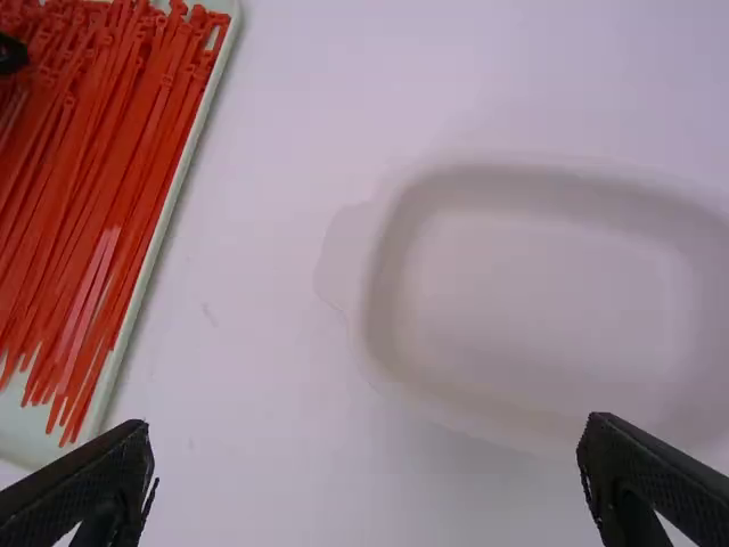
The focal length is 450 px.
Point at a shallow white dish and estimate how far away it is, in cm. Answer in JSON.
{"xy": [517, 299], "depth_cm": 25.7}
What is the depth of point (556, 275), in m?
0.256
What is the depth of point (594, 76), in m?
0.281
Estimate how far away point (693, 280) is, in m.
0.236
